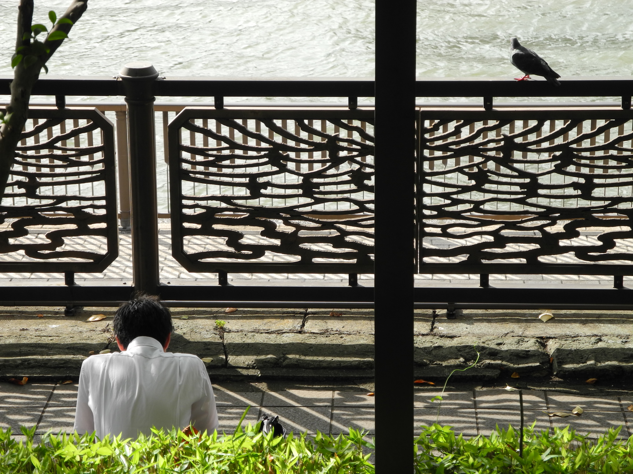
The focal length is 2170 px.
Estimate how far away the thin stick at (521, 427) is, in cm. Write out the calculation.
Edge pixels: (521, 390), (521, 457)
True size: about 22.2 cm
Apparent size = 457 - 390 = 67 px
Distance from the camera = focal length * true size / apparent size = 2170 * 22.2 / 67 = 719.0 cm
